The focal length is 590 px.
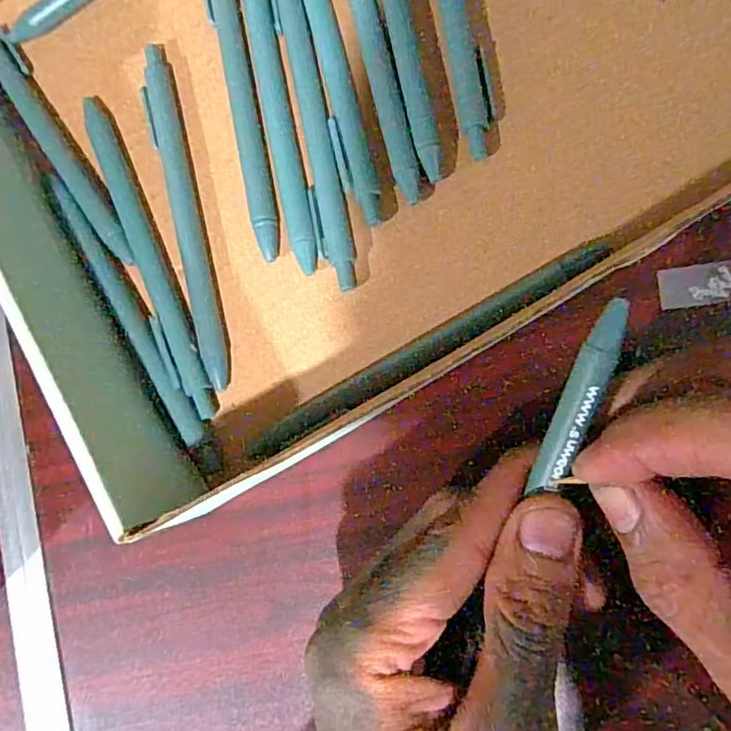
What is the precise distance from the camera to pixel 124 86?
0.822 ft

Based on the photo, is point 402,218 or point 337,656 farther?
point 402,218

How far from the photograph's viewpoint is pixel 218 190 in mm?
243

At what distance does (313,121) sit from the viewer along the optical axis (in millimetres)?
228

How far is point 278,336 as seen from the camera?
23.2cm

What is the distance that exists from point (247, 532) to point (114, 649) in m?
0.07

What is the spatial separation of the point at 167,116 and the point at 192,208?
4.1cm

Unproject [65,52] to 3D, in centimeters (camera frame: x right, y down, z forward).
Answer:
(-13.0, -13.6, 25.6)

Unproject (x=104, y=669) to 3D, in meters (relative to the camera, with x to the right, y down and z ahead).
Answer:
(-0.104, 0.121, 0.239)

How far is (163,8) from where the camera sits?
25.2 centimetres

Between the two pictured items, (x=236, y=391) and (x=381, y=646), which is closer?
(x=381, y=646)

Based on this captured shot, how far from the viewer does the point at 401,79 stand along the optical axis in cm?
22.5

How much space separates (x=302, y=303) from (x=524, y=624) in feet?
0.45

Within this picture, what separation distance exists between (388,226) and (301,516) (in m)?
0.12

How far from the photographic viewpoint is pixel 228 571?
23.5 cm

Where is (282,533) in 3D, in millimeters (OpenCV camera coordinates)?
(-32, 66, 232)

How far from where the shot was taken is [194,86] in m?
0.25

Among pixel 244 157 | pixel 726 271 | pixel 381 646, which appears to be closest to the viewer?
pixel 381 646

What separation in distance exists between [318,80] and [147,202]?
0.281ft

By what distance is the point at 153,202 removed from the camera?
0.24 m

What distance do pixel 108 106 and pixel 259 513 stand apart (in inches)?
7.20

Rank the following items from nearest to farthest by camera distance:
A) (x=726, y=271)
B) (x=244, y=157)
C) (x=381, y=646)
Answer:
(x=381, y=646) < (x=726, y=271) < (x=244, y=157)
